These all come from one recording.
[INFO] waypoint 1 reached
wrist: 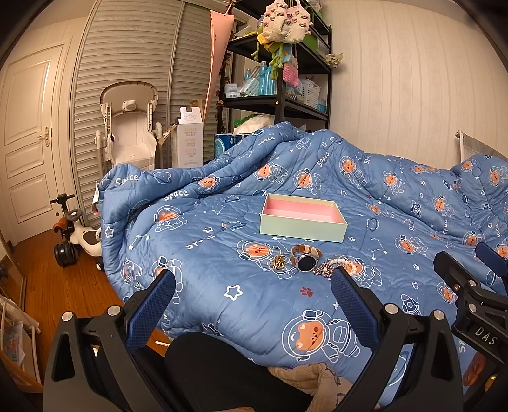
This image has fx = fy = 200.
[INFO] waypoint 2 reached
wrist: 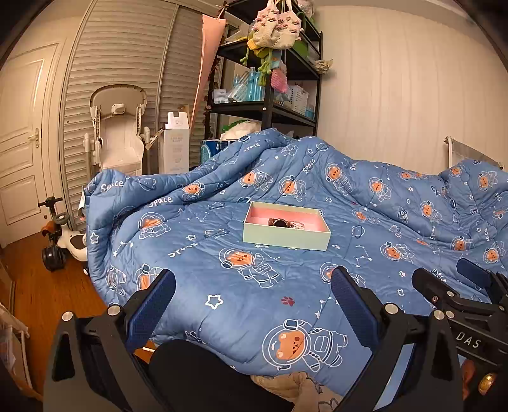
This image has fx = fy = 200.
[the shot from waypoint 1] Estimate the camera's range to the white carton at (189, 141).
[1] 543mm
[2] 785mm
2
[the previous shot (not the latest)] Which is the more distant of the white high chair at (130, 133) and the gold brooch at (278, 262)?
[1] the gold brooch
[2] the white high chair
2
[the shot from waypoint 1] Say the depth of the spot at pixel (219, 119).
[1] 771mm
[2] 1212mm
2
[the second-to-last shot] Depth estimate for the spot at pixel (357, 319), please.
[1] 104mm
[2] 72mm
2
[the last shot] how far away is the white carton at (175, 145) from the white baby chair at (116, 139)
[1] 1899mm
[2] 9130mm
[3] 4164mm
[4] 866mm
4
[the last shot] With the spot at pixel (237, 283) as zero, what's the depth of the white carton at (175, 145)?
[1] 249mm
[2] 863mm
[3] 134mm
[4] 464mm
4
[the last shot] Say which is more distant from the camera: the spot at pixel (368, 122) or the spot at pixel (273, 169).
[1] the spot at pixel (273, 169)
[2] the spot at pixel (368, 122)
2
